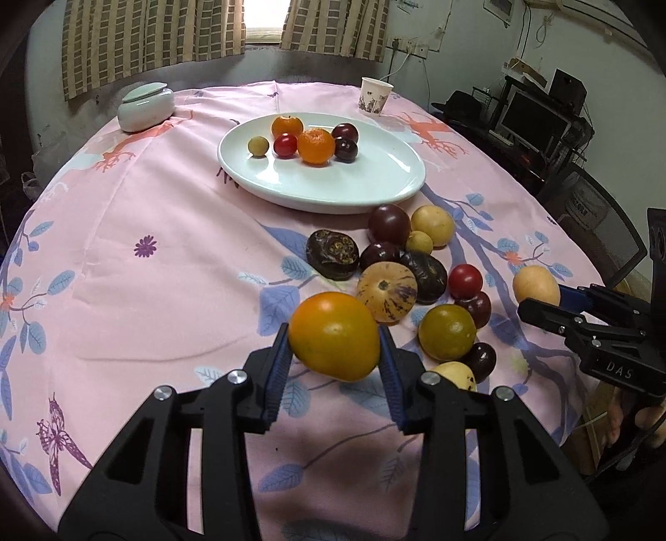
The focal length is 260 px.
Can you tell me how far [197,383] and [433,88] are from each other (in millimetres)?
1606

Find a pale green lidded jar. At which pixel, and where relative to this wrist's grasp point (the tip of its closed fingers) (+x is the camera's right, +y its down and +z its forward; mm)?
(146, 106), offset (-370, -347, 201)

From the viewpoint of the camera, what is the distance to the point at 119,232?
0.629ft

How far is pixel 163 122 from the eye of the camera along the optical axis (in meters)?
0.387

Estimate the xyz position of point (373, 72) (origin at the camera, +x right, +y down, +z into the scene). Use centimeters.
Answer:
(20.1, -95.8, 100.3)

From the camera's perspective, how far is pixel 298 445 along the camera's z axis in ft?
0.373

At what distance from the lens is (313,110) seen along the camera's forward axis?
1.529 feet

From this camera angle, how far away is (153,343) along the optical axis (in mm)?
138

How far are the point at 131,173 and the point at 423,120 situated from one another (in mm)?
597

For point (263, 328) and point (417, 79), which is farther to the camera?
point (417, 79)

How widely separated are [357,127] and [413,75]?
3.681 ft

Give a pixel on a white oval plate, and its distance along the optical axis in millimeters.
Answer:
(375, 175), 305 millimeters

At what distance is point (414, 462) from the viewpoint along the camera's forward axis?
0.325 ft

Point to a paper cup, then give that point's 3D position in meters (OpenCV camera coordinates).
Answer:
[376, 97], at (0.093, -0.358, 0.459)

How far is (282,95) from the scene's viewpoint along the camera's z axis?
51.8cm

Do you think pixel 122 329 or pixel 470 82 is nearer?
pixel 122 329

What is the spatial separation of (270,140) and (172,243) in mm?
210

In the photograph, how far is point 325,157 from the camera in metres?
0.289

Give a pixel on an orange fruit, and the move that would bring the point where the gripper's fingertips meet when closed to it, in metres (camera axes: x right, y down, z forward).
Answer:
(334, 335), offset (0.001, -0.007, -0.033)

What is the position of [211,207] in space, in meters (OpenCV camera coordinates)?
(-0.120, -0.056, 0.230)

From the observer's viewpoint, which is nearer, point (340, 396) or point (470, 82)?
point (340, 396)
